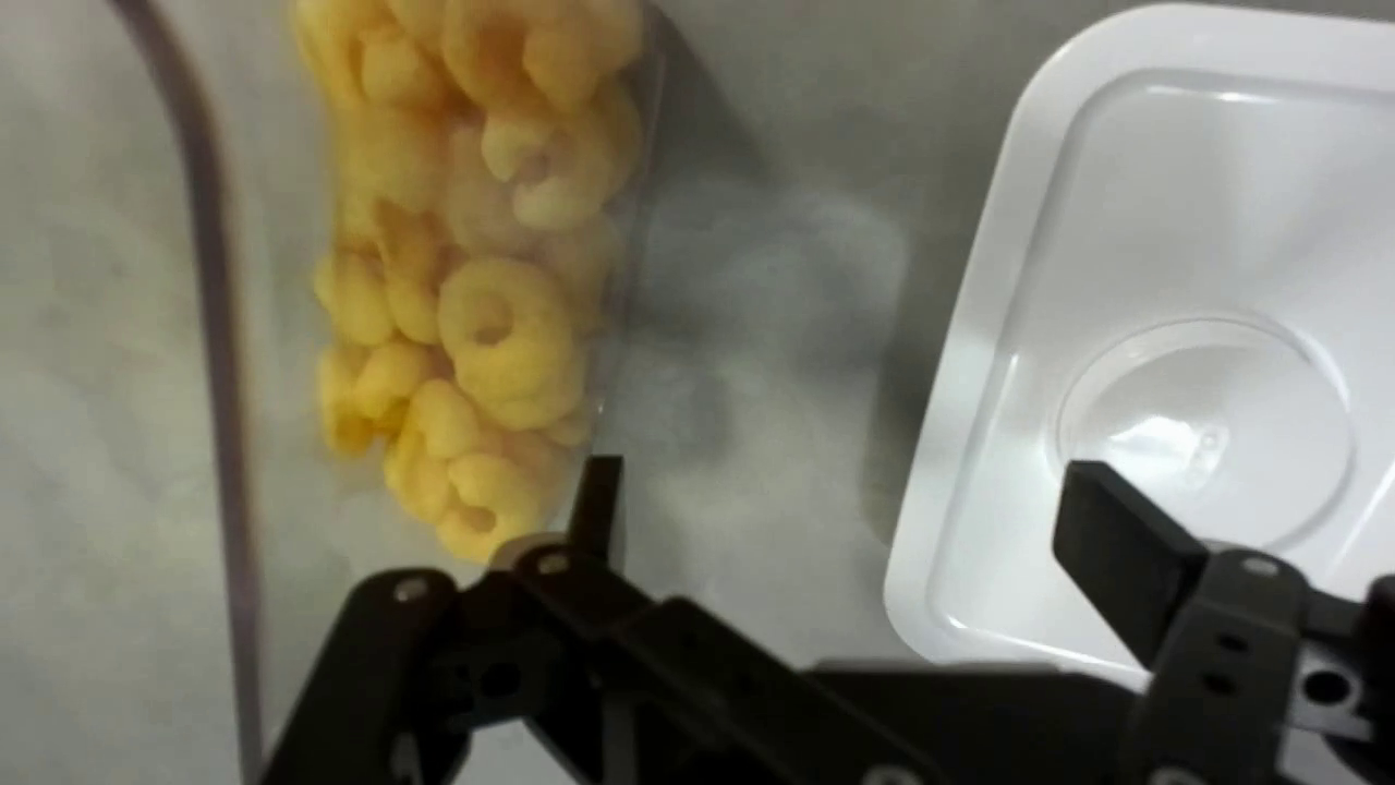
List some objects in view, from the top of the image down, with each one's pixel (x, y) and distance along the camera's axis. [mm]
white plastic tray: [1180, 274], 159 mm
clear container of yellow snacks: [444, 297], 182 mm

